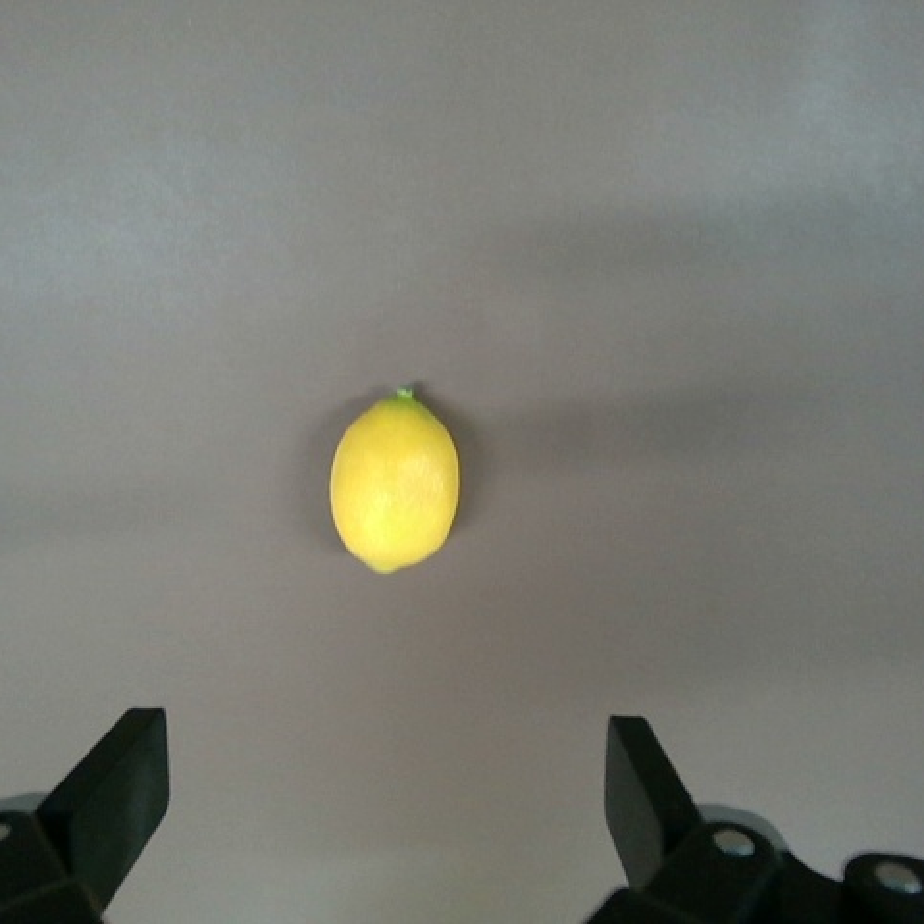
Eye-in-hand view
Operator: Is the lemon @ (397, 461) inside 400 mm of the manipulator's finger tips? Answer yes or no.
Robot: Yes.
